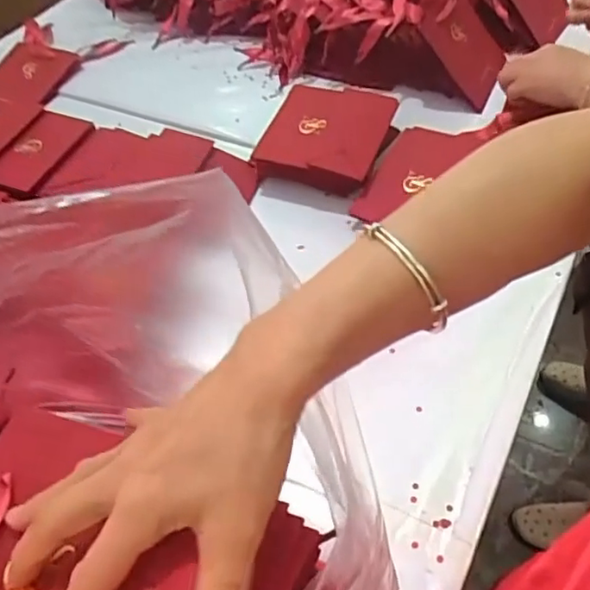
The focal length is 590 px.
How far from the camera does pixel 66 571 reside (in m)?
0.269

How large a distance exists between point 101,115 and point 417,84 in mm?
461

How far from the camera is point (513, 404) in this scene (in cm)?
51.1

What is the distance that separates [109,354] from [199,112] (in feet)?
2.070

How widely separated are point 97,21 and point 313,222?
2.154ft

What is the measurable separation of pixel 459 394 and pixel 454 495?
9.0 cm

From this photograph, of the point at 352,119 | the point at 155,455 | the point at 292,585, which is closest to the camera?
the point at 155,455

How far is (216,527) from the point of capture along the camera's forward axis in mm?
229

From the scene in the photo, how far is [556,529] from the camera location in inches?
49.27

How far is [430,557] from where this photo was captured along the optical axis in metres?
0.449

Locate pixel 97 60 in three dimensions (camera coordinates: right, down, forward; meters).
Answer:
(-0.314, -0.373, 0.943)

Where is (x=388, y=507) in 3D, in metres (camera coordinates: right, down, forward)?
(0.075, 0.171, 0.476)

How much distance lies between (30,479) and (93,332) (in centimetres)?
7.9

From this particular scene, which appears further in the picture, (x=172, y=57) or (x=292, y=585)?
(x=172, y=57)

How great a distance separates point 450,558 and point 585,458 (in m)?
1.100

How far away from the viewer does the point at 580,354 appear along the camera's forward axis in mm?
1486

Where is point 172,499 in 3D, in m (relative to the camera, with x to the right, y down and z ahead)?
(-0.048, 0.081, 0.233)

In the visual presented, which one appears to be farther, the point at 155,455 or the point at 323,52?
the point at 323,52

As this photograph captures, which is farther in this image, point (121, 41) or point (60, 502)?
point (121, 41)

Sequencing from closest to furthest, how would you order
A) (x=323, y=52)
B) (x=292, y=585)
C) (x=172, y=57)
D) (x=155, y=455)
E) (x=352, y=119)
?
(x=155, y=455)
(x=292, y=585)
(x=352, y=119)
(x=323, y=52)
(x=172, y=57)

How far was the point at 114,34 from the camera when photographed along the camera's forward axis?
3.406 ft

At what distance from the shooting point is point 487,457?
1.622ft

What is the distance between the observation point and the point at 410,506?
47.7cm
